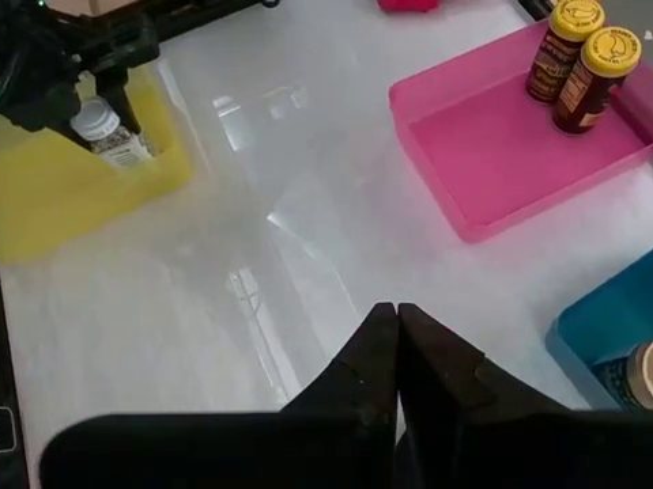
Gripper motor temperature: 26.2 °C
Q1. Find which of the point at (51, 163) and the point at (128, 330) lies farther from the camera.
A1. point at (51, 163)

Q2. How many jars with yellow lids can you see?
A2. Two jars

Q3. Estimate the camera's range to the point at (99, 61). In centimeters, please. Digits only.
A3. 39.4

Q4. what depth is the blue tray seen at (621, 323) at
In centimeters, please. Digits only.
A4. 39.7

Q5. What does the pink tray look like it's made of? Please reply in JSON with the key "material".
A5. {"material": "plastic"}

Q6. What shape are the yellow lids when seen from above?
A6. Round

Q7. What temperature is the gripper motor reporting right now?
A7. The gripper motor is reporting 26.2 °C.

